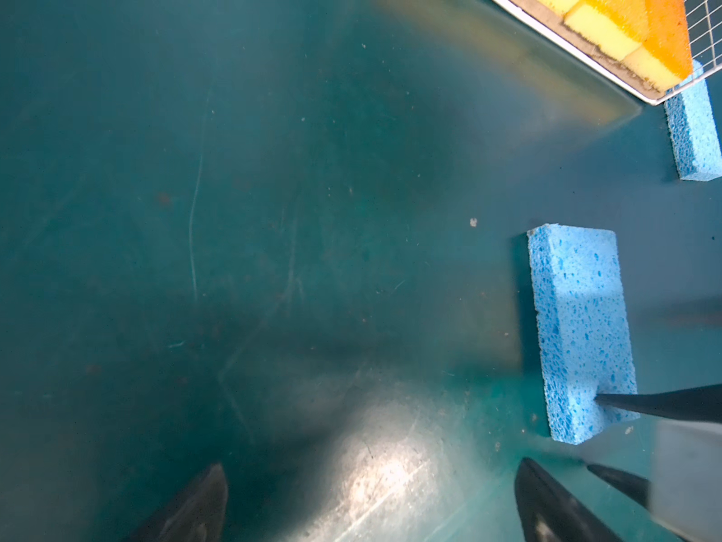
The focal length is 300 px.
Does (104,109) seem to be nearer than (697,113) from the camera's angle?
Yes

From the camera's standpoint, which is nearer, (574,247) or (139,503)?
(139,503)

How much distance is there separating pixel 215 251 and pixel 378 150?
85 mm

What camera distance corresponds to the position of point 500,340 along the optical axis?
0.533 ft

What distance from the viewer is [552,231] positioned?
6.86 inches

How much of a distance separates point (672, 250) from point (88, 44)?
40.8 centimetres

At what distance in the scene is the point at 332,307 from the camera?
126 mm

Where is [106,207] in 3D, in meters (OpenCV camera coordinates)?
(-0.080, -0.018, 0.101)

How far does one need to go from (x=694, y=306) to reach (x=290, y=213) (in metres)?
0.376

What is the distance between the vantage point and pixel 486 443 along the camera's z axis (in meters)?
0.147

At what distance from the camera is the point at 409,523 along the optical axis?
0.123 meters

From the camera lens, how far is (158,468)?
93 millimetres

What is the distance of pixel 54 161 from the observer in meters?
0.098

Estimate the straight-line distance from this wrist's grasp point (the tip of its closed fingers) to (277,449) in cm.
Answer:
3.7

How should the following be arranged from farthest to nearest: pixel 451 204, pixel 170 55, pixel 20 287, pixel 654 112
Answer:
pixel 654 112
pixel 451 204
pixel 170 55
pixel 20 287

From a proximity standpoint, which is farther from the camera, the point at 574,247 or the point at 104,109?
the point at 574,247

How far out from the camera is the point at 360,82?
15.2 centimetres

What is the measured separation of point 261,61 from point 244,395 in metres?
0.123

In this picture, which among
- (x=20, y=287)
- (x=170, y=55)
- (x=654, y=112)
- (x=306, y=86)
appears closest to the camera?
(x=20, y=287)

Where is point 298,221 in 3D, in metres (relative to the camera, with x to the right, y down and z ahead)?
(-0.026, -0.018, 0.126)

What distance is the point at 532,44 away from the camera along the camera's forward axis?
21.9 centimetres

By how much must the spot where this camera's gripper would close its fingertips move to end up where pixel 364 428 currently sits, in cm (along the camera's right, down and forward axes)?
(0.0, 0.3, 3.3)

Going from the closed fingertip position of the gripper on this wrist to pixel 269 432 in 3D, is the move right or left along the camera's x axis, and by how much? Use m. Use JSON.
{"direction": "left", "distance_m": 0.035}

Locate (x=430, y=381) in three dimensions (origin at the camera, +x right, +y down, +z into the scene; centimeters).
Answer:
(3.3, 5.0, 14.0)

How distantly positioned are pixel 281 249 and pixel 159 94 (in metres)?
0.064

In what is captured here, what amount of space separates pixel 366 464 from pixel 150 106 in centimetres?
14.8

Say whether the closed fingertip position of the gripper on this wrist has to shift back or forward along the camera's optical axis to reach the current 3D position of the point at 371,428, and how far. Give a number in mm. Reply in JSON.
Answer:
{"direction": "forward", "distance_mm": 34}
